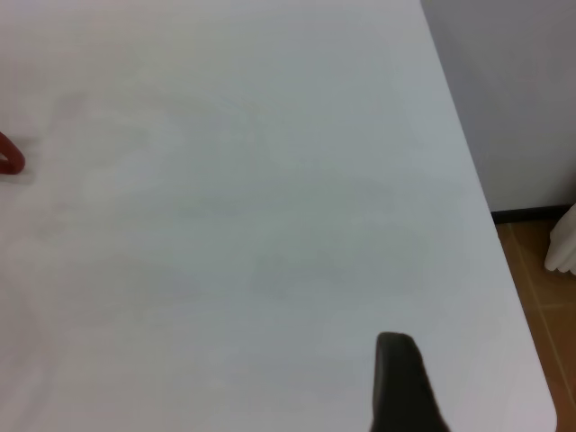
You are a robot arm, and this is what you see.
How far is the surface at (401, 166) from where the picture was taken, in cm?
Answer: About 58.5cm
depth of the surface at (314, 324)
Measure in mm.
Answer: About 493mm
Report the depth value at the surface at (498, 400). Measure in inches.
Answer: About 18.4in
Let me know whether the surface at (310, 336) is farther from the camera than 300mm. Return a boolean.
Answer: True
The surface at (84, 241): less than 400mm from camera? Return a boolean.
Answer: False
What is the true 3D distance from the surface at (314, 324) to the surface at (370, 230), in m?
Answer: About 0.114m
